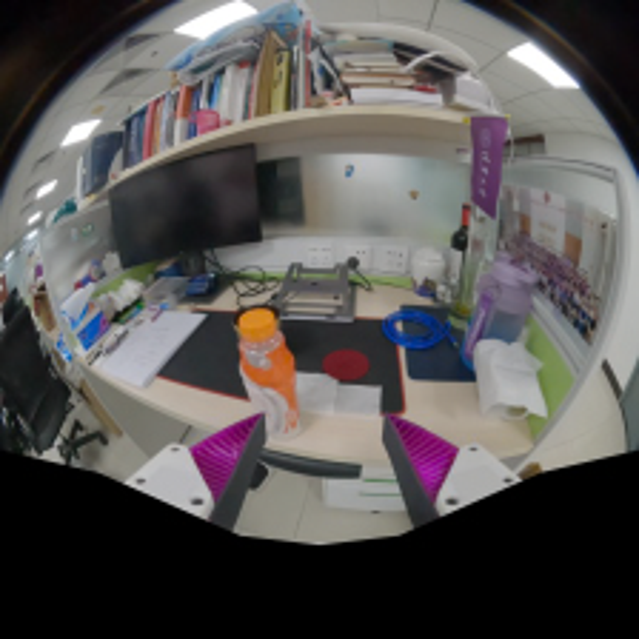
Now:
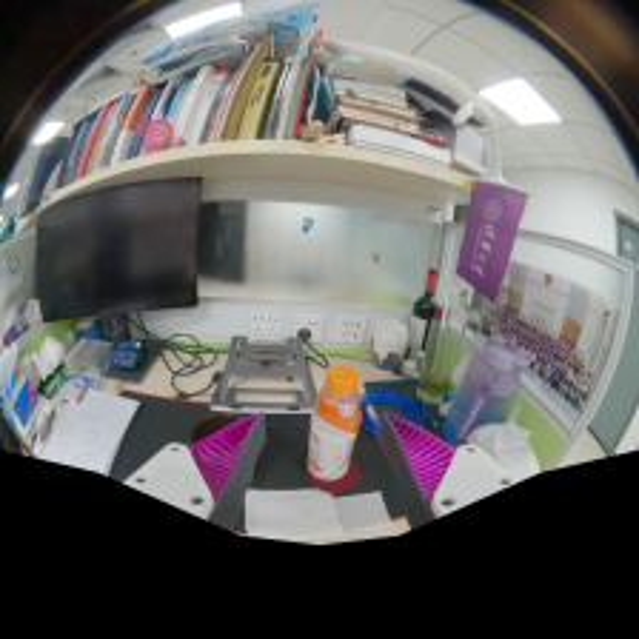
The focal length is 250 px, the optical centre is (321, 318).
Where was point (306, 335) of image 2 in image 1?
[354, 262]
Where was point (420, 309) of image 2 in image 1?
[456, 241]
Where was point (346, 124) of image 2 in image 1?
[349, 88]
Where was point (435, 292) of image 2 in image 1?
[468, 225]
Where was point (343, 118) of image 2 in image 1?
[347, 84]
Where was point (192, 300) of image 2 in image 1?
[256, 238]
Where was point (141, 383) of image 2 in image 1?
[211, 304]
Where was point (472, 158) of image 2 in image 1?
[473, 99]
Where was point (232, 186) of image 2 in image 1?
[281, 146]
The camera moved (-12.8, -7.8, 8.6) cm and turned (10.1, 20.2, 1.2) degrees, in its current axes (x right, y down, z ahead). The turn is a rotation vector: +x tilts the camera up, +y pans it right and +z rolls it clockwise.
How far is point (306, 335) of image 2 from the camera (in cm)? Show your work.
Match in image 1: (354, 262)
Lens distortion: small
Corrected for the turn = (354, 262) rotated by (-10.1, -20.2, -1.2) degrees = (264, 307)
Parallax in x = 264 - 306 = -42 px
Pixels from centre = 264 - 321 = -57 px
Depth = (focal length * move right - pixels from centre * move ahead) / parallax = (250 * (-12.8) - (-57) * 8.6) / (-42) = (-3200 - (-490.2)) / (-42) = -2709.8 / (-42) = 64.5 cm
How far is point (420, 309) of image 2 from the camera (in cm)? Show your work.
Match in image 1: (456, 241)
Lens distortion: too large to triangulate
Estimated depth ≈ 62.1 cm
